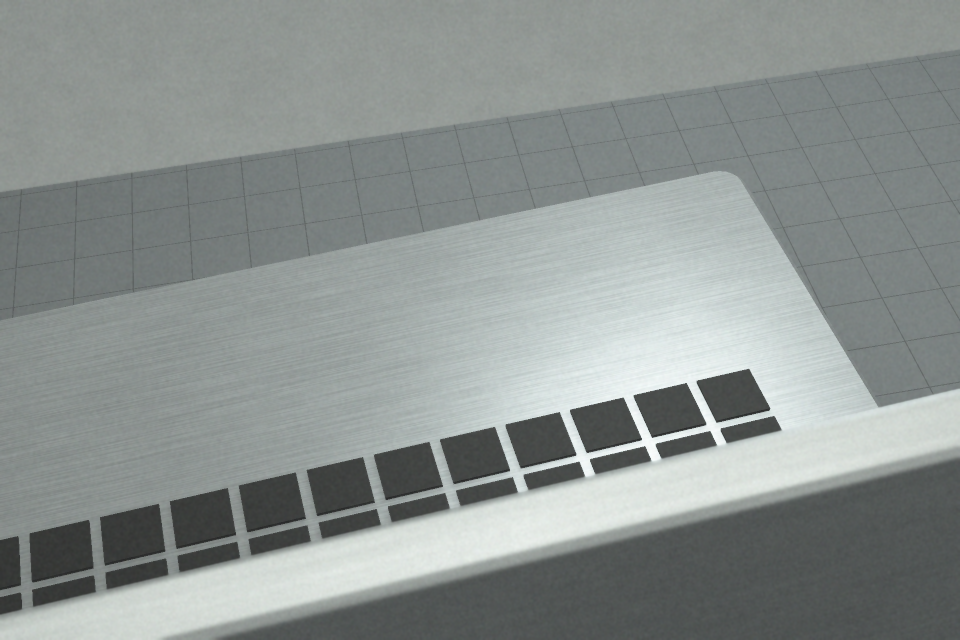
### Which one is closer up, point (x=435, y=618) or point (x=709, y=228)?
point (x=435, y=618)

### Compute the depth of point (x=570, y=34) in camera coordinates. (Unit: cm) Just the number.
181.8

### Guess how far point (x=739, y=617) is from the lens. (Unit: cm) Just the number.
19.6

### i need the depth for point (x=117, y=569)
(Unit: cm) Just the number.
39.7

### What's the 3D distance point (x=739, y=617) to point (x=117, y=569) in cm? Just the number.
24.1

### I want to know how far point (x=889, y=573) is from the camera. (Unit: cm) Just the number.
19.6

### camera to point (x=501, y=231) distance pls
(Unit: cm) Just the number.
48.4

